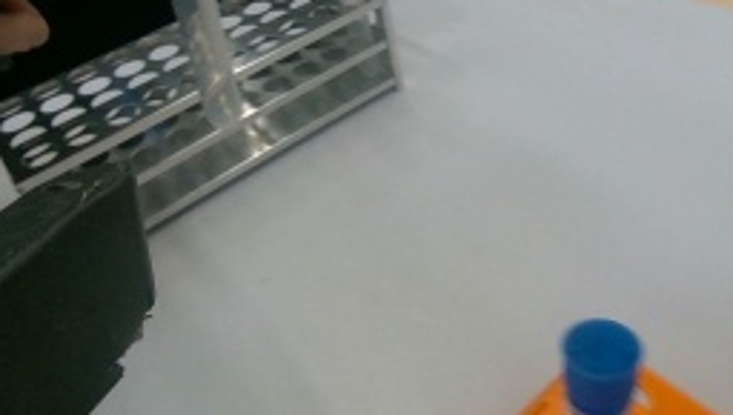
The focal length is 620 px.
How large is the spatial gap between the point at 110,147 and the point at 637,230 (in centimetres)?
28.2

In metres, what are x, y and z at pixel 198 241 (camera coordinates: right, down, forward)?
(-0.097, 0.020, 0.374)

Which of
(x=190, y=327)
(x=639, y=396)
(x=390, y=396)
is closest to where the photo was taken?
(x=639, y=396)

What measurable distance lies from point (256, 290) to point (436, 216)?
106mm

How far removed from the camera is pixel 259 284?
339mm

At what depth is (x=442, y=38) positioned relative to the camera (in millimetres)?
493

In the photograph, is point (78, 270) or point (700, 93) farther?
point (700, 93)

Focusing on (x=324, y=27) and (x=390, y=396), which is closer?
(x=390, y=396)

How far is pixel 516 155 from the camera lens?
1.224ft

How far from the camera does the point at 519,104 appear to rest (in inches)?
16.17

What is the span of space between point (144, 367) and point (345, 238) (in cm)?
11.9

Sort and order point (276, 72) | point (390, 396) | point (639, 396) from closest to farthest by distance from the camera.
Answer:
1. point (639, 396)
2. point (390, 396)
3. point (276, 72)

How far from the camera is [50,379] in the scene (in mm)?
67

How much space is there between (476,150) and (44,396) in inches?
13.37

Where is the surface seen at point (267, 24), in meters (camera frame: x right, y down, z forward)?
(-0.063, -0.119, 0.404)

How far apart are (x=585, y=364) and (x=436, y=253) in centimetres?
20.6

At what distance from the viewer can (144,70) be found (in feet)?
1.278

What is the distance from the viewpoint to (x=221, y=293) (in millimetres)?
340

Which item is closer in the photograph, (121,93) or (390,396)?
(390,396)

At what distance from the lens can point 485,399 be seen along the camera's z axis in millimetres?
264

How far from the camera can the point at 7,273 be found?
6.1cm

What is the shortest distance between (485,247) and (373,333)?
7.5 cm

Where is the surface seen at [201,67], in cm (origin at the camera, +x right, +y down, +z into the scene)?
(-6.3, -5.5, 24.5)
